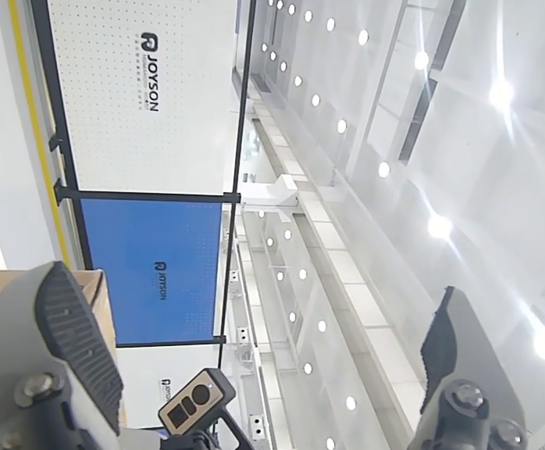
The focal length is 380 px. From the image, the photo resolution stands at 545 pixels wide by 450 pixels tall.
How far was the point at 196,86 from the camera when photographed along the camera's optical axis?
84.91 inches

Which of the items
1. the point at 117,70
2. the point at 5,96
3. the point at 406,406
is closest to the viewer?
the point at 5,96

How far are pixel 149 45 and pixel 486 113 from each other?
7.693 metres

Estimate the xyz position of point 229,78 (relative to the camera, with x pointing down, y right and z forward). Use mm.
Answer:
(-811, -242, 2167)

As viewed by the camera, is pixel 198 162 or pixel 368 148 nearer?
pixel 198 162

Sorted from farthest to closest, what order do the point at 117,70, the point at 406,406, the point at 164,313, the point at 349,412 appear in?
the point at 349,412, the point at 406,406, the point at 164,313, the point at 117,70

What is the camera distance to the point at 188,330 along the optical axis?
3.153m

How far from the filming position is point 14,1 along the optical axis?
5.597 feet

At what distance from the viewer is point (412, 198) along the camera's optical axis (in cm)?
888.0

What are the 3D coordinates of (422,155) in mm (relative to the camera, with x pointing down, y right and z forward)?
(-1630, 3516, 9097)

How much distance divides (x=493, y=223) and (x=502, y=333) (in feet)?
7.153

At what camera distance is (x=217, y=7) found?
77.75 inches

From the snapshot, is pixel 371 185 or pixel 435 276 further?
pixel 371 185

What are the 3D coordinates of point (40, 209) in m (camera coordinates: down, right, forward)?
(-0.090, -1.282, 2.023)

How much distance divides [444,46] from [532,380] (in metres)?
7.193

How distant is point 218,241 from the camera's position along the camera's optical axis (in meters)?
2.724

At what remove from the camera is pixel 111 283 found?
2.765 m

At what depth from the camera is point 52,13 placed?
1859mm

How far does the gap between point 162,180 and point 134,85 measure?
1.895 feet

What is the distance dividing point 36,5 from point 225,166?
124.6 centimetres

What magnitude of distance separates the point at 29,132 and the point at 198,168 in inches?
37.21

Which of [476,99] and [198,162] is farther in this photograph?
[476,99]

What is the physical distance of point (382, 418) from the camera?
7351 mm
